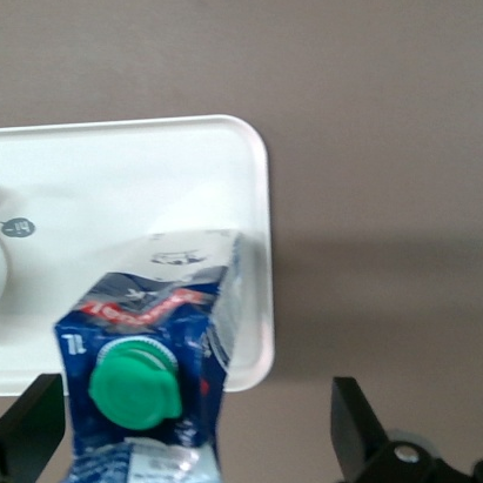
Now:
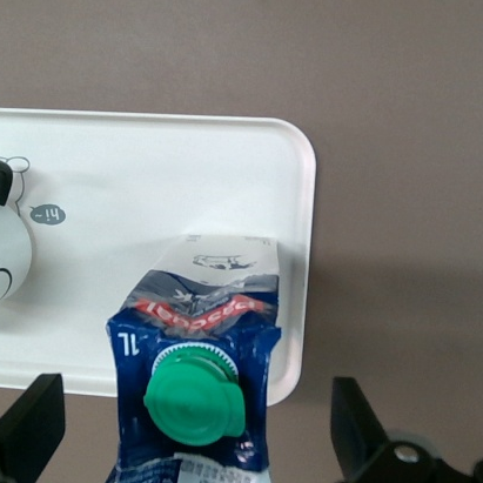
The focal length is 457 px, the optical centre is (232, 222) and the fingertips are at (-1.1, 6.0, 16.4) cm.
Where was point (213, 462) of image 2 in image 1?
[158, 442]
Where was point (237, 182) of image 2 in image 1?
[194, 179]
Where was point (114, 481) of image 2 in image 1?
[71, 468]
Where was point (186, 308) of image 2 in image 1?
[135, 305]
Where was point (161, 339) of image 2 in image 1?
[102, 336]
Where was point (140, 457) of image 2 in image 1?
[92, 445]
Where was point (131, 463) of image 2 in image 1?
[84, 451]
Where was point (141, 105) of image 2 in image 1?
[95, 114]
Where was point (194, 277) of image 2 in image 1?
[149, 275]
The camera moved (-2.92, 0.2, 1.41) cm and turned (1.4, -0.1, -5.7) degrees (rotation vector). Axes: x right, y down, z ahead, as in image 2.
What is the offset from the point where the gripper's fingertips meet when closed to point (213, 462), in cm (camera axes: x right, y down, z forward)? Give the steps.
Match in image 1: (158, 442)
Lens distortion: small
With the camera's turn undone = (158, 442) rotated by (-1.4, 0.1, 5.7) degrees = (136, 447)
Shift in x = 136 − 213 = -77 px
Pixels from centre = 136 − 232 = -96 px
Depth = (focal length × move right − pixels from centre × move ahead) / shift = (457 × (-2.92) − (-96) × 1.41) / (-77) = (-1334.44 − (-135.36)) / (-77) = -1199.08 / (-77) = 15.6 cm
Right of the camera = (x − centre x) × depth / focal length = (213 − 232) × 15.6 / 457 = -0.6 cm
Down from the camera = (y − centre y) × depth / focal length = (462 − 222) × 15.6 / 457 = 8.2 cm
From the fingertips = (right, down, depth) − fingertips = (-0.6, 8.2, 15.6) − (-1.1, 6.0, 16.4) = (0.5, 2.2, -0.8) cm
Between the fingers? no
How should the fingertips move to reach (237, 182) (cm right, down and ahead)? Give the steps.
Match in image 1: (194, 179)
Lens distortion: small
With the camera's turn undone = (194, 179) rotated by (-1.4, 0.1, 5.7) degrees = (199, 187)
Shift in x = 199 − 237 = -38 px
Pixels from centre = 199 − 232 = -33 px
Depth = (focal length × move right − pixels from centre × move ahead) / shift = (457 × (-2.92) − (-33) × 1.41) / (-38) = (-1334.44 − (-46.53)) / (-38) = -1287.91 / (-38) = 33.9 cm
Right of the camera = (x − centre x) × depth / focal length = (237 − 232) × 33.9 / 457 = 0.4 cm
Down from the camera = (y − centre y) × depth / focal length = (182 − 222) × 33.9 / 457 = -3.0 cm
From the fingertips = (right, down, depth) − fingertips = (0.4, -3.0, 33.9) − (-1.1, 6.0, 16.4) = (1.5, -9.0, 17.5) cm
Between the fingers? no
